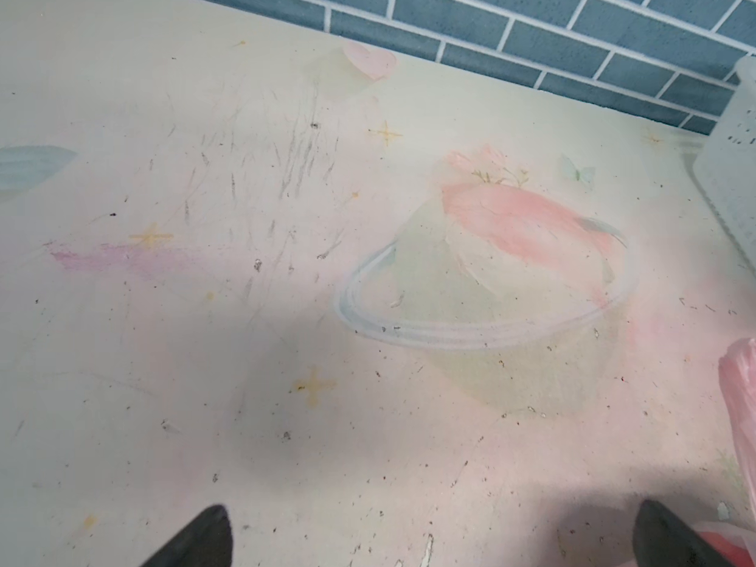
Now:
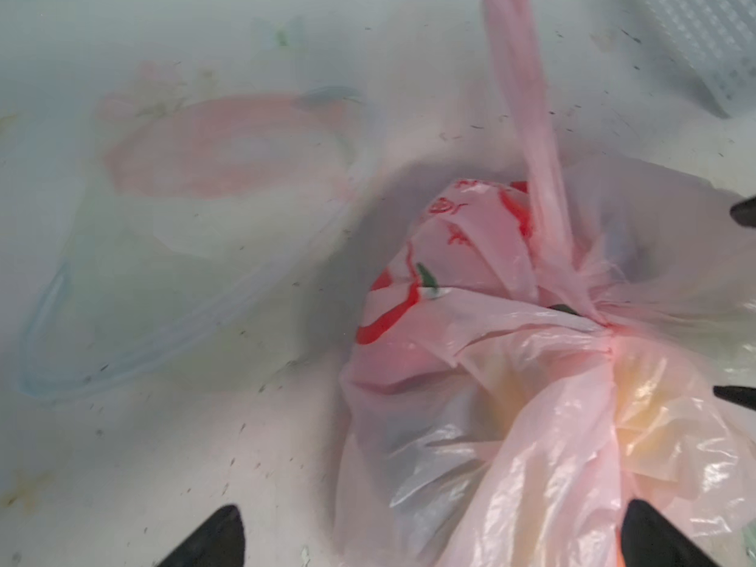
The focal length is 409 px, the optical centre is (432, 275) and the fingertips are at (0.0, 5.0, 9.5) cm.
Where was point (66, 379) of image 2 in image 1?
[369, 320]
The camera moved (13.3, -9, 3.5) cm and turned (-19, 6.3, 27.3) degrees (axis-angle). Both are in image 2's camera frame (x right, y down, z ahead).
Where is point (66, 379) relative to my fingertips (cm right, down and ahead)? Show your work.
Same point in image 1: (369, 320)
Lens distortion: small
Corrected for the turn = (369, 320) rotated by (19, -6.3, -27.3) degrees = (319, 223)
Parallax in x = 319 - 66 = 253 px
Pixels from centre = 319 - 432 = -113 px
Depth = (focal length * move right - pixels from centre * move ahead) / parallax = (409 * 13.3 - (-113) * 3.5) / 253 = (5439.7 - (-395.5)) / 253 = 5835.2 / 253 = 23.1 cm
Right of the camera ~ -20.7 cm
Down from the camera ~ 5.4 cm
From the fingertips = (right, down, depth) - fingertips = (-20.7, 5.4, 23.1) - (0.0, 5.0, 9.5) = (-20.7, 0.4, 13.6) cm
Between the fingers? no
